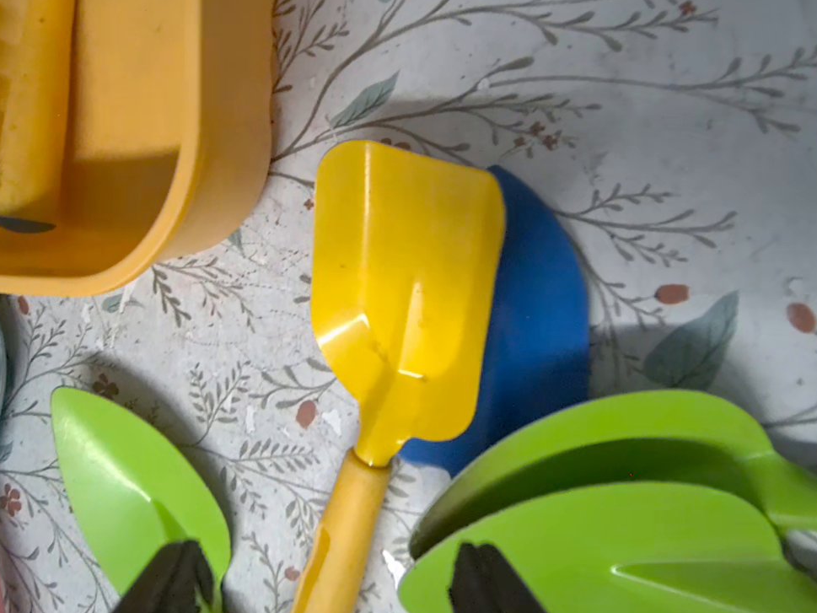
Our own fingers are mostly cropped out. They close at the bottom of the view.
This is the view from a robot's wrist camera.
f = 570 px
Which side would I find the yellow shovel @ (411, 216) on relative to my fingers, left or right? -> right
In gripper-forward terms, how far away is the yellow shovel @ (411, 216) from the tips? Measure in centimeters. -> around 10.5 centimeters
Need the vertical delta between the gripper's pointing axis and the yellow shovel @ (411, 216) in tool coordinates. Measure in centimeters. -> up: 1.6 centimeters
